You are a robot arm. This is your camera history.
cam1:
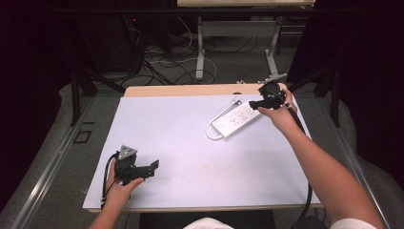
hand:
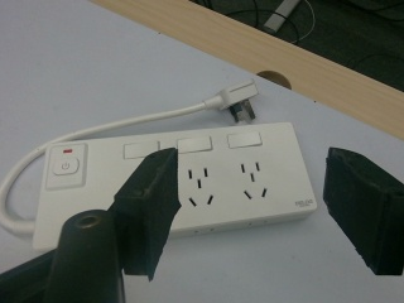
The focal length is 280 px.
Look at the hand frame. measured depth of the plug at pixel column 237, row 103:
10 inches
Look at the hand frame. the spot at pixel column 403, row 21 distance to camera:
52 inches
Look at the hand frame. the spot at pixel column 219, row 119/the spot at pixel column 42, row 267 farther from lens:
the spot at pixel column 219, row 119
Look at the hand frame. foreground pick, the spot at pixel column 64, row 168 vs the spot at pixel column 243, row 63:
the spot at pixel column 64, row 168
